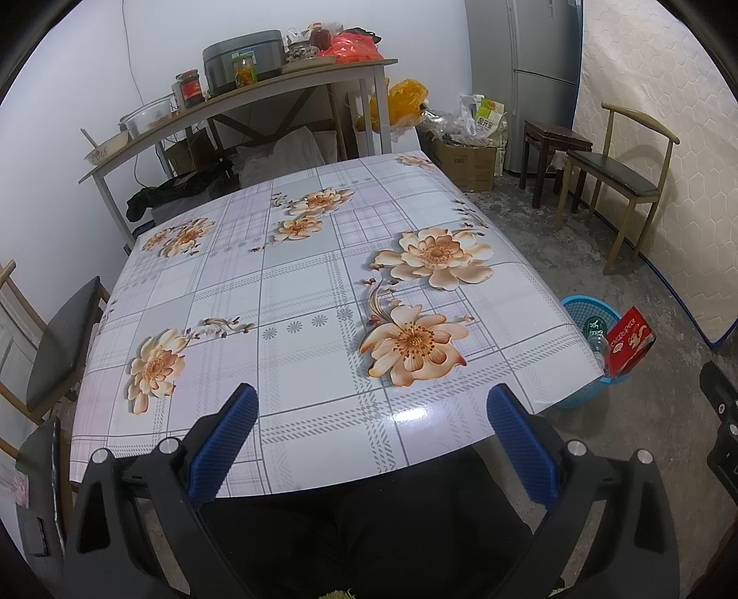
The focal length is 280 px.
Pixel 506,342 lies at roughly 22.1 centimetres from the camera.
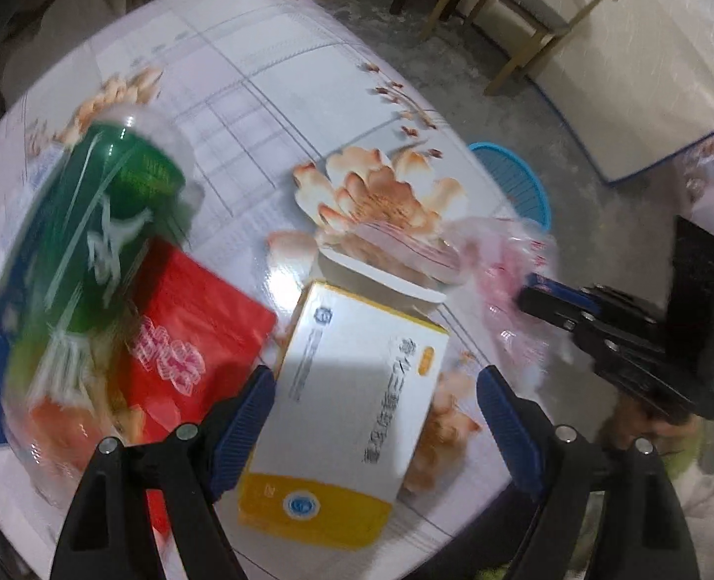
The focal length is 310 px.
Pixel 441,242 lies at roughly 18.0 centimetres from the camera.
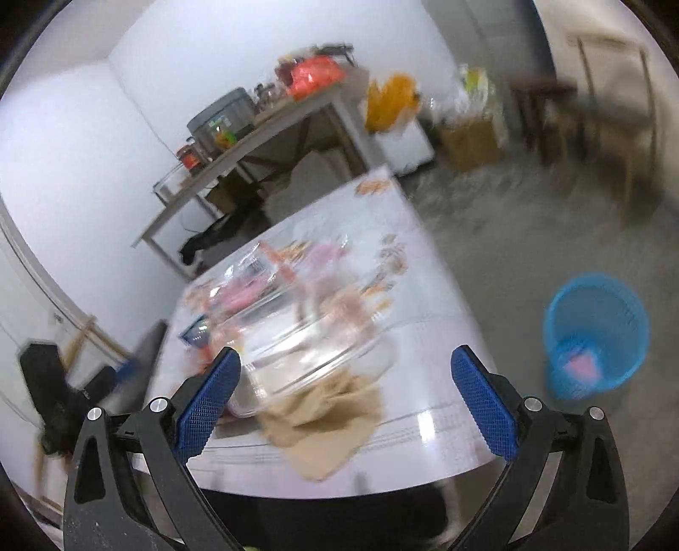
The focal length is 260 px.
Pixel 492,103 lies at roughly 115.5 centimetres from the camera.
